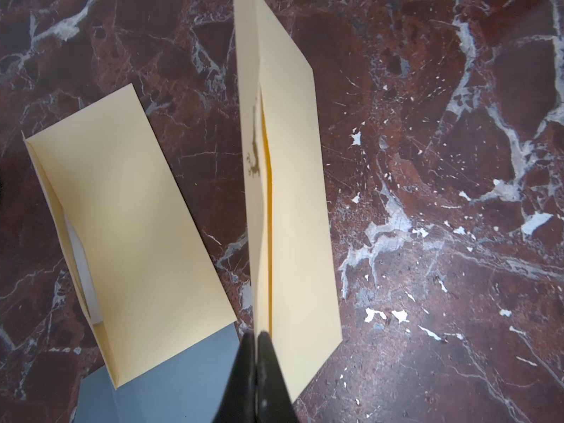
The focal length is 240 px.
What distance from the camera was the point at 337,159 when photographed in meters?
0.213

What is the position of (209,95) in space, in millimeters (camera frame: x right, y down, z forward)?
(-67, -99, 212)

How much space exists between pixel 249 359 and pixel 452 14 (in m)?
0.315

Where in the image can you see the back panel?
(295, 204)

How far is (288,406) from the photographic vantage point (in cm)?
6.2

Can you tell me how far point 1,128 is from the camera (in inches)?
7.70

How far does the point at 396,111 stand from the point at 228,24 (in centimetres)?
17.2

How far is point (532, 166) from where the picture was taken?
0.223 m

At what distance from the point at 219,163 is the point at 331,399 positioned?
0.665ft

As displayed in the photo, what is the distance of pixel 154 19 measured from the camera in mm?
216

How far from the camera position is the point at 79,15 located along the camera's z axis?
0.695 feet

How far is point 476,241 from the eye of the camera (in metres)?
0.213

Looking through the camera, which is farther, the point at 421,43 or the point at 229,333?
the point at 421,43

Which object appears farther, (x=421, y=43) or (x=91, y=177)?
(x=421, y=43)

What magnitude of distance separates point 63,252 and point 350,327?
0.245 m

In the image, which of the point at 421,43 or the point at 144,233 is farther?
the point at 421,43

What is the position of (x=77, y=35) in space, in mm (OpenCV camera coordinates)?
(-198, -159, 209)

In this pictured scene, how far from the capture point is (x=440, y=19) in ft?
0.766
